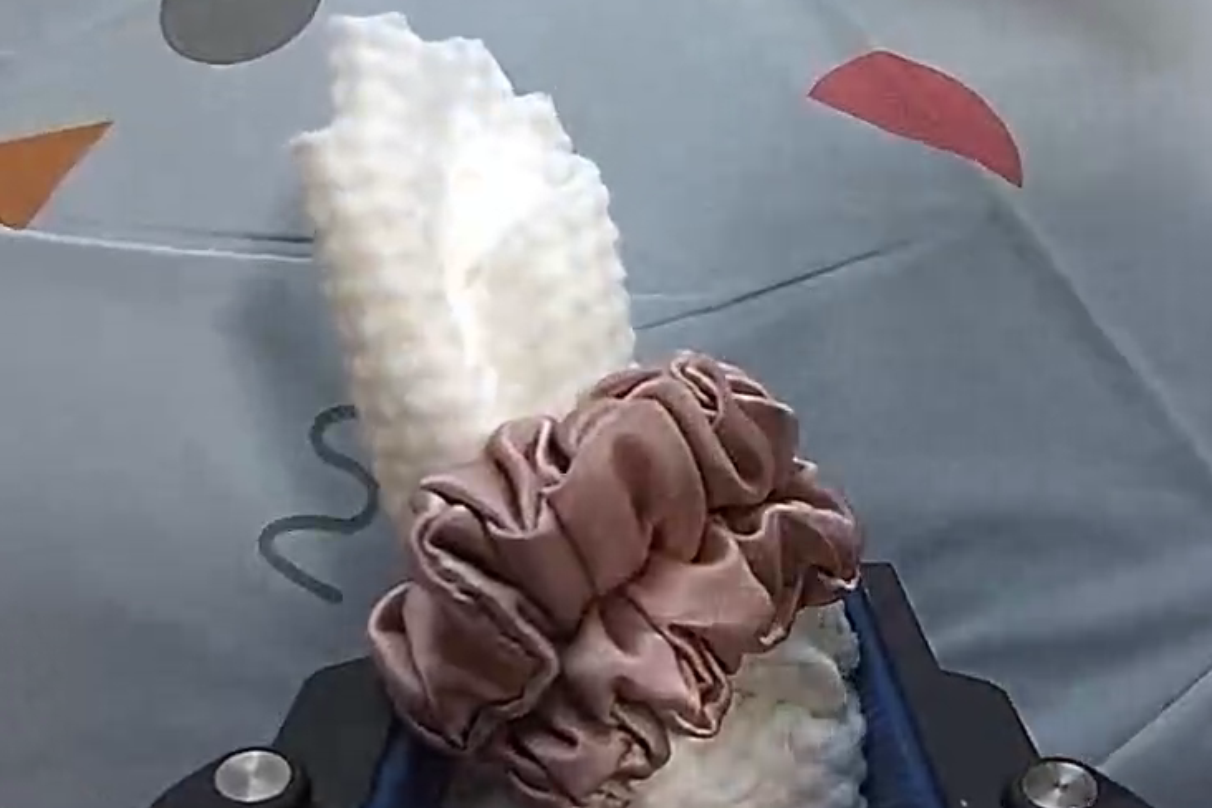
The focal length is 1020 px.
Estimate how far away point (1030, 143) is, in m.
0.17
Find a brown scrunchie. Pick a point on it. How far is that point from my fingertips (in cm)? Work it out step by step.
Where the fingertips would meet: at (648, 584), depth ≈ 13.1 cm
Brown scrunchie: at (598, 565), depth ≈ 9.0 cm
Forward = object depth − fingertip depth = 9.0 − 13.1 = -4.1 cm
Right of the fingertips ≈ -0.4 cm
Down from the fingertips ≈ -1.3 cm
Total distance = √(forward² + right² + down²) = √((-4.1)² + (-0.4)² + (-1.3)²) = 4.3 cm
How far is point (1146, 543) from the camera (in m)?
0.14
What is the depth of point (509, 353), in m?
0.11
